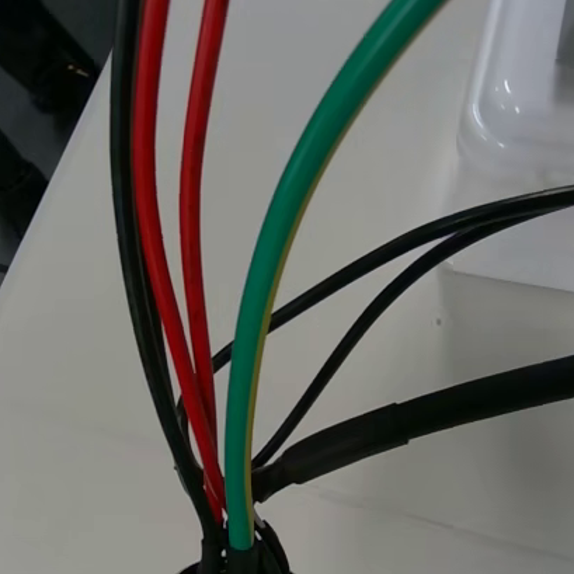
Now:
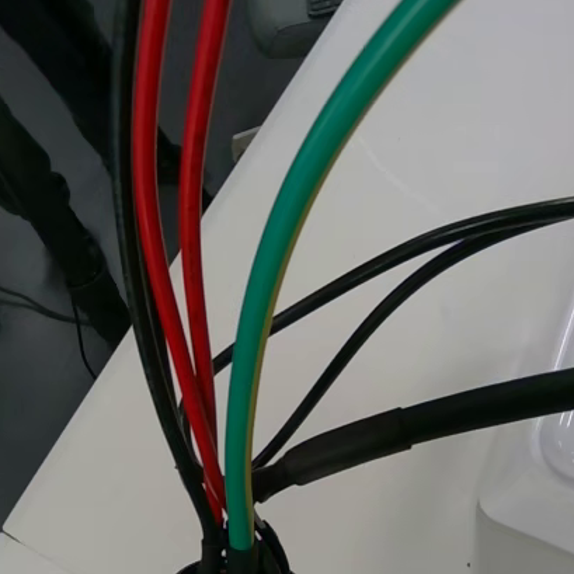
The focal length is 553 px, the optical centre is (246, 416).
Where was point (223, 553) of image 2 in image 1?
on the gripper
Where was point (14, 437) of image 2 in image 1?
out of view
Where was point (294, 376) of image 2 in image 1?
[229, 184]
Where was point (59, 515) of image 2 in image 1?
[8, 362]
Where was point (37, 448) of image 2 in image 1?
hidden
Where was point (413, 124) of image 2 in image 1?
out of view
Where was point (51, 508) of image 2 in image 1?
out of view
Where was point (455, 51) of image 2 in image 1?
out of view
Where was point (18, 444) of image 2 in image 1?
out of view
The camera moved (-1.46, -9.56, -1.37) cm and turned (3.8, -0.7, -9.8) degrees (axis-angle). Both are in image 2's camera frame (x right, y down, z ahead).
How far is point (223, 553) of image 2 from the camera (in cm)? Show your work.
Same point in image 1: it moves with the camera, so can't triangulate
Depth by eye ≈ 10.1 cm
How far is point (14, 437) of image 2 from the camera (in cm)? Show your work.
Same point in image 1: out of view, so can't triangulate
Depth by eye ≈ 114.5 cm
